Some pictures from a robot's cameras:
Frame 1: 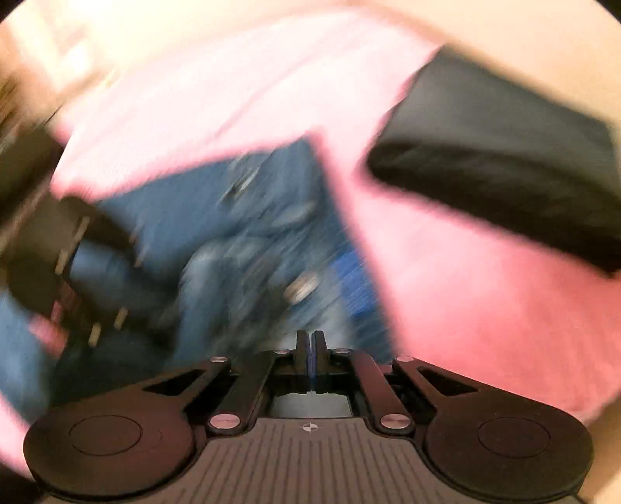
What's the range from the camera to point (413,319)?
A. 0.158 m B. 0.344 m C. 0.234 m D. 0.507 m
C
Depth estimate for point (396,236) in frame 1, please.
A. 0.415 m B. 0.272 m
B
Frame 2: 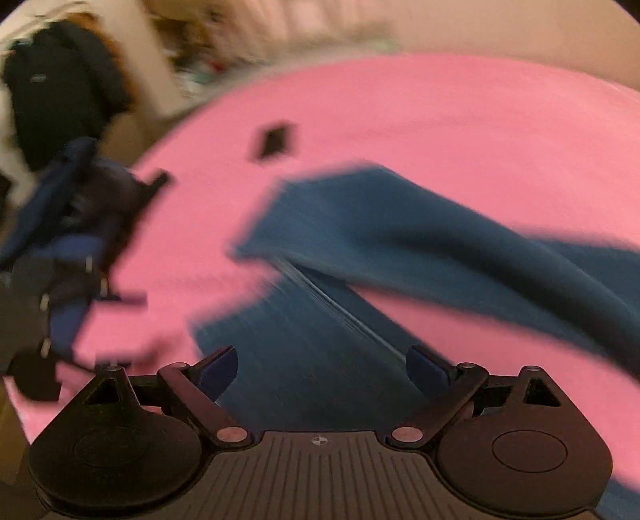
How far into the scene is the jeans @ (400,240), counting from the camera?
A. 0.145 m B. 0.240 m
B
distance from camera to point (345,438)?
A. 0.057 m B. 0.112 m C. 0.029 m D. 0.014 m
A
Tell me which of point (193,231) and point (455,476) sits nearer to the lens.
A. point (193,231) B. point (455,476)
B
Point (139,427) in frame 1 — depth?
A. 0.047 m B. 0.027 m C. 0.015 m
A
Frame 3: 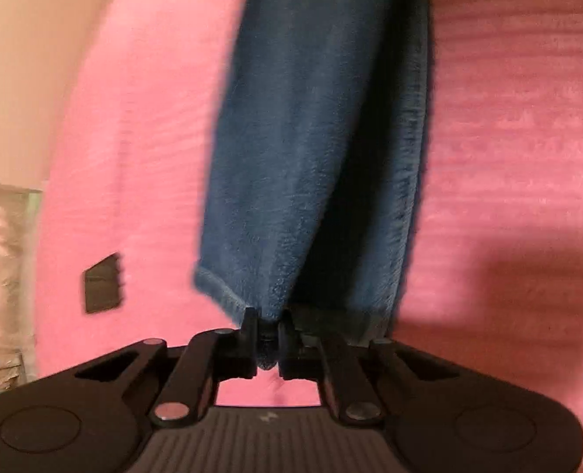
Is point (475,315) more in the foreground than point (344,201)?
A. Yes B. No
A
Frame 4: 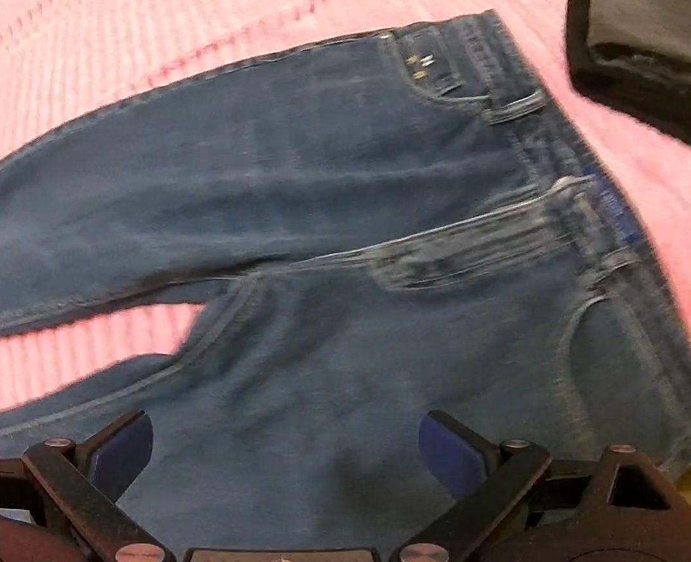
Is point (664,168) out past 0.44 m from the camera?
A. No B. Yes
A
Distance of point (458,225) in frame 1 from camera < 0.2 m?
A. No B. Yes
A
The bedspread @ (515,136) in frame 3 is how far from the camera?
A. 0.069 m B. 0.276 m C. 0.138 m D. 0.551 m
C
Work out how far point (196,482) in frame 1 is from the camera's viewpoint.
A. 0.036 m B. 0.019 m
A
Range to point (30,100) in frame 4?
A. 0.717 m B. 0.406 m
B
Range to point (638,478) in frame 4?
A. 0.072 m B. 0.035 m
A
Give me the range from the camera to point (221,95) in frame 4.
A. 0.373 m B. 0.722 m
A
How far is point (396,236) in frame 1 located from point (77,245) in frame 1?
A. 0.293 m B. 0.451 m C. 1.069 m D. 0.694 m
A
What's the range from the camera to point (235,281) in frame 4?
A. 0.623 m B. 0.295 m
B
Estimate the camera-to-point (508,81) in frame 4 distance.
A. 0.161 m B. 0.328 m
B
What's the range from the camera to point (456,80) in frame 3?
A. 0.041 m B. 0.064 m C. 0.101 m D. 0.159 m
D
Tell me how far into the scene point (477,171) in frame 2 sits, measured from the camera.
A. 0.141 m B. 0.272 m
B
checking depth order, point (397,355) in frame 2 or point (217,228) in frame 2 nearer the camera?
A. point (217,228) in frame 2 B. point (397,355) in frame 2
B
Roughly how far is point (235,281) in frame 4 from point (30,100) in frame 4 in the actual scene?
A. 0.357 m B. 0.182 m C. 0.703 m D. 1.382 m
A
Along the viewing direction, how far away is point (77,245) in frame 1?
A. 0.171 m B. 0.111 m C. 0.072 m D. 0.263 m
A
